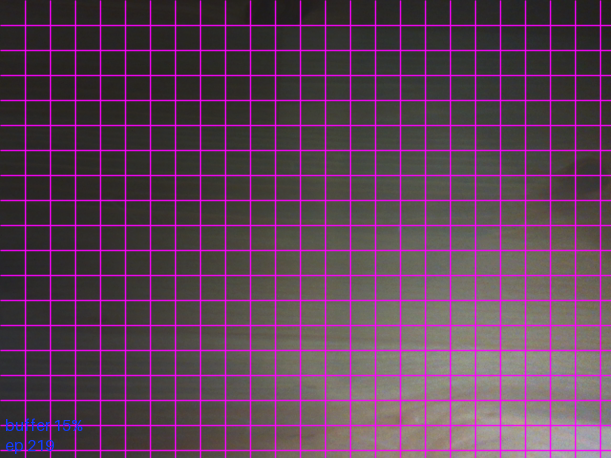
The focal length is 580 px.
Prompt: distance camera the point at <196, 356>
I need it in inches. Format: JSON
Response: {"value_in": 10.2}

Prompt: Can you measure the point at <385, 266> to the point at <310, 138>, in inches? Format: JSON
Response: {"value_in": 2.7}

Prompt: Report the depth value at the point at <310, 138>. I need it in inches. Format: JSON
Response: {"value_in": 10.4}

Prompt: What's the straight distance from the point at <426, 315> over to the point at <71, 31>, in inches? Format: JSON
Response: {"value_in": 8.2}

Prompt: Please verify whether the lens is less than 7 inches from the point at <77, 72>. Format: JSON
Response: {"value": false}

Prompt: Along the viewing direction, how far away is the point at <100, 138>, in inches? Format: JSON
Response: {"value_in": 10.4}

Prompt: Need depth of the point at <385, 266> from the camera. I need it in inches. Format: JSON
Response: {"value_in": 10.2}

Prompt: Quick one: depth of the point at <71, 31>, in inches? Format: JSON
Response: {"value_in": 10.6}

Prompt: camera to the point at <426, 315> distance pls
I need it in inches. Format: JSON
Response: {"value_in": 10.2}

